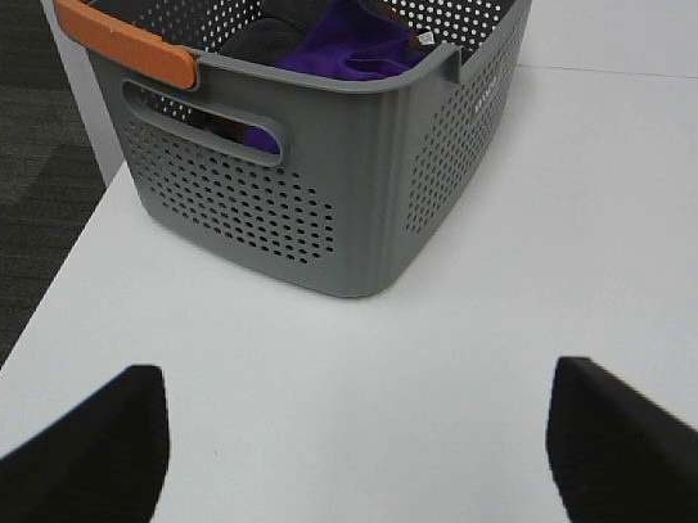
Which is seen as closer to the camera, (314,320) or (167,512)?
(167,512)

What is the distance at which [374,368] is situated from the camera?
16.95 inches

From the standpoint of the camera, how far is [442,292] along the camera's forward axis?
0.476 metres

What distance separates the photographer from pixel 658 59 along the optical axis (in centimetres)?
70.3

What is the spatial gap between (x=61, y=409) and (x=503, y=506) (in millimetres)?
276

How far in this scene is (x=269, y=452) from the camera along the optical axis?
38.9cm

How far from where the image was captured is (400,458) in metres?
0.389

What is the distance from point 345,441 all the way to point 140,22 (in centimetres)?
34.0

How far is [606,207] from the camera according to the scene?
54.1 cm

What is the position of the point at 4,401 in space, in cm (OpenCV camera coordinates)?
(-21.8, 8.9, 41.1)

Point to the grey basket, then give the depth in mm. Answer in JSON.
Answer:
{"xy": [320, 204], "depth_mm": 393}

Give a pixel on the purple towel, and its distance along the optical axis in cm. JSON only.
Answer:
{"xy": [351, 39], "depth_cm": 55.3}

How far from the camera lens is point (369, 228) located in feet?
1.326

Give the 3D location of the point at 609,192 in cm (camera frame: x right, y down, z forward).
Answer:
(22.8, -6.1, 55.4)

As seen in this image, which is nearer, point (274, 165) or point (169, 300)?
point (274, 165)

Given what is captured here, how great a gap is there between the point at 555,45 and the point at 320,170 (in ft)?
1.551

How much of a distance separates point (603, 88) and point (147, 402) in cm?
66.4

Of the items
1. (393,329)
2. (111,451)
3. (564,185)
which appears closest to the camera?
(111,451)

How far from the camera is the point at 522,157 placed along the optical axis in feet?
1.918

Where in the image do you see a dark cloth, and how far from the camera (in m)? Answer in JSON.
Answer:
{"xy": [287, 17], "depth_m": 0.584}
